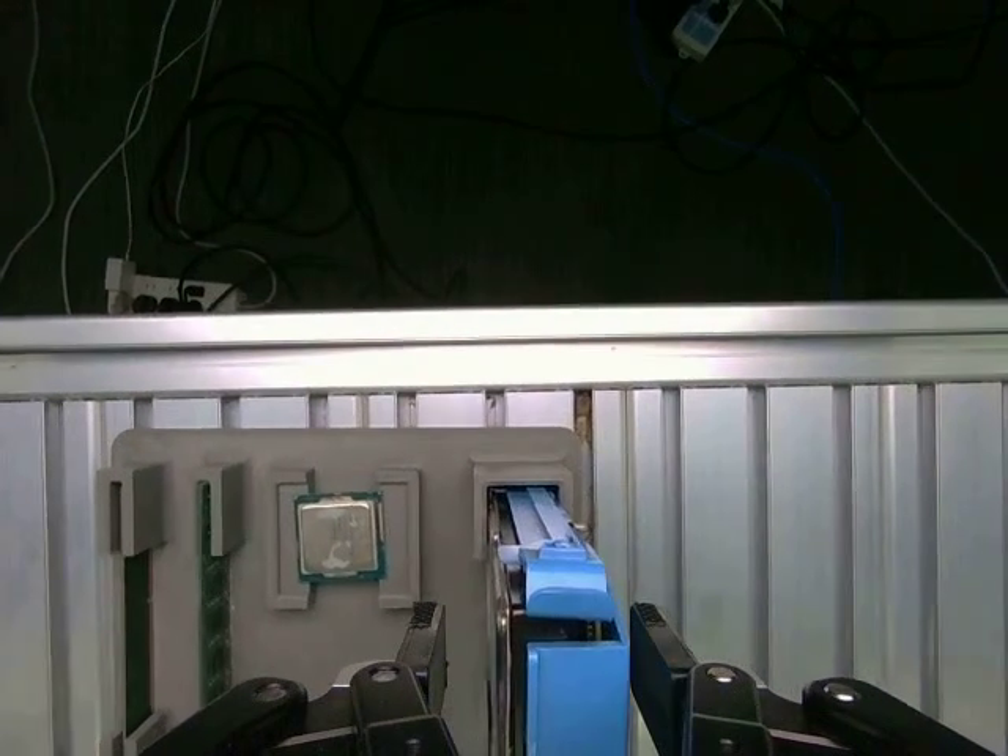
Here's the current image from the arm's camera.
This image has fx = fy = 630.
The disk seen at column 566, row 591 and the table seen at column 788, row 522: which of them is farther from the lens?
the table
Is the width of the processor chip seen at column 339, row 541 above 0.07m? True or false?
false
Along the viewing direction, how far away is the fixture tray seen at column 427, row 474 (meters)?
0.274m
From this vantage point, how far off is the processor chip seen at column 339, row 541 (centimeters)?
26.1cm
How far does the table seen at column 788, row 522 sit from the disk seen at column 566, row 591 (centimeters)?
19.5cm
